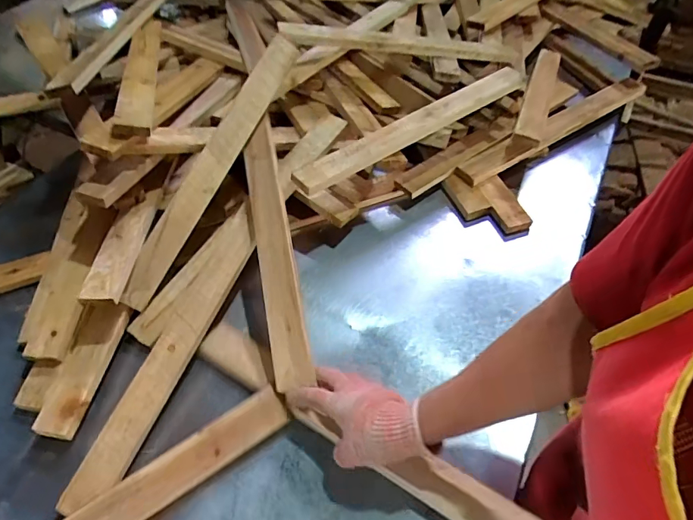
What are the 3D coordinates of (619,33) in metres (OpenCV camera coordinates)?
(0.784, -0.652, 1.307)

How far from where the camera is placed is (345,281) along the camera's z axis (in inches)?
29.74

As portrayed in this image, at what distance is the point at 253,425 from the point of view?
1.870 feet

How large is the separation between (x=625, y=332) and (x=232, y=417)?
460 millimetres

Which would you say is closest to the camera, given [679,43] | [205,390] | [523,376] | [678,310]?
[678,310]

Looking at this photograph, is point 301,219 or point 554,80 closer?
point 301,219

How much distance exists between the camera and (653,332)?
24.6 centimetres

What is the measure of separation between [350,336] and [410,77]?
63.2cm

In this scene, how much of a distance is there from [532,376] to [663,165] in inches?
54.01

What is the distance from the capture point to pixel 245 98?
778 millimetres

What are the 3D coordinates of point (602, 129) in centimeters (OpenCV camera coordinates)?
(57.8, -29.4, 102.7)

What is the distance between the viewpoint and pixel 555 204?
3.341ft

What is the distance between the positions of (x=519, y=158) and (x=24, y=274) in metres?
0.936

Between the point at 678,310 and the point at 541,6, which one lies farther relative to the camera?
the point at 541,6

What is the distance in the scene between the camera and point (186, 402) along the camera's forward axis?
62.1 centimetres

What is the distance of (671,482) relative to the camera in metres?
0.180

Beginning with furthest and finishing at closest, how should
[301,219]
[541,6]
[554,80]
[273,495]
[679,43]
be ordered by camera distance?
[679,43], [541,6], [554,80], [301,219], [273,495]

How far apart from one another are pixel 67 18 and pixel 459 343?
1.710 meters

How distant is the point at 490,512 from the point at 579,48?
47.06 inches

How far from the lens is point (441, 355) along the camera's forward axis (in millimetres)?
664

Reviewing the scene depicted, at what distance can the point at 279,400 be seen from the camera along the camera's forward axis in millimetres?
579

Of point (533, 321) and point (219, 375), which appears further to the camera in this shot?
point (219, 375)

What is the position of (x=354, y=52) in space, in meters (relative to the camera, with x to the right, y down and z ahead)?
(0.018, -0.445, 0.962)
